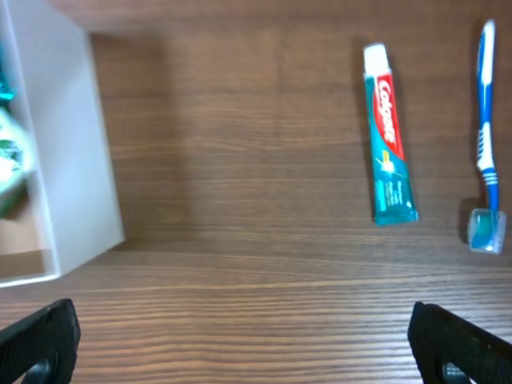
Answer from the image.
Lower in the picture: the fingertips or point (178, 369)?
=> Point (178, 369).
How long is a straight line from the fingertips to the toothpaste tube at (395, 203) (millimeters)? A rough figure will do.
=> 229 mm.
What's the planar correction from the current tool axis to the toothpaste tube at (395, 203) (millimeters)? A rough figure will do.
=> 118 mm to the right / 58 mm down.
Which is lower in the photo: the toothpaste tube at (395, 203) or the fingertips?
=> The fingertips.
